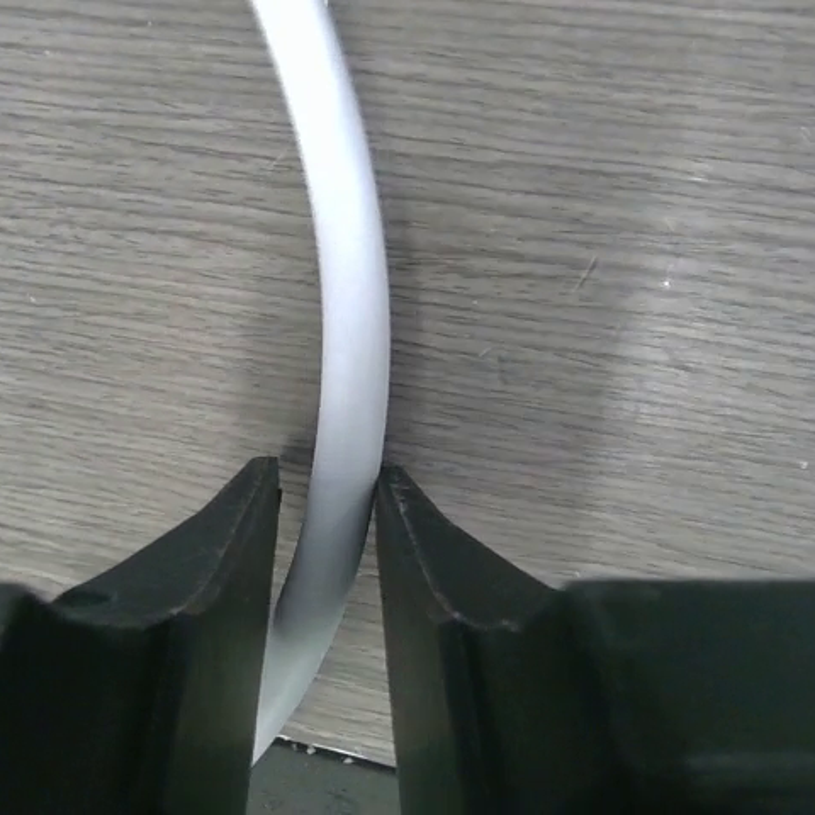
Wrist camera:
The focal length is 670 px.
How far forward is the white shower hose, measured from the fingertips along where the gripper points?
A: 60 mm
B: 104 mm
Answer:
A
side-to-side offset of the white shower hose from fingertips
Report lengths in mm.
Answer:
Left by 5 mm.
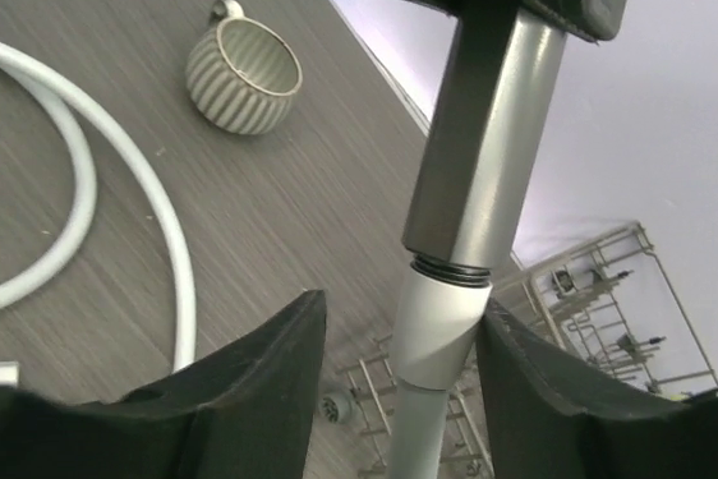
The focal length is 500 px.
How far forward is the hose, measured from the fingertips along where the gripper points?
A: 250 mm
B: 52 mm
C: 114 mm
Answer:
A
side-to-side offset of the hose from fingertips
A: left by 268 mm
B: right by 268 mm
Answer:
A
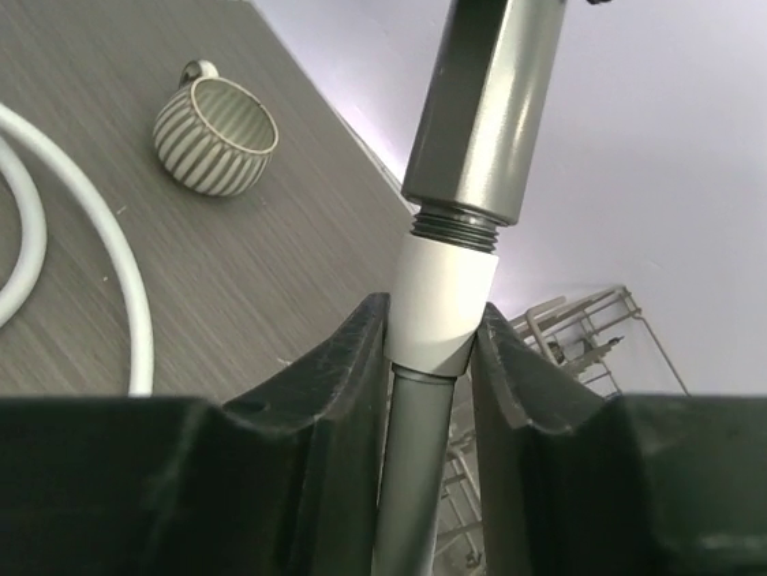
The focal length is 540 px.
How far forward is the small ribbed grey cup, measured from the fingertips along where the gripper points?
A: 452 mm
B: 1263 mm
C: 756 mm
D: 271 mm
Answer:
D
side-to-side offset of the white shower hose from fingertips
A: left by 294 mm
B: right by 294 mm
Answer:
A
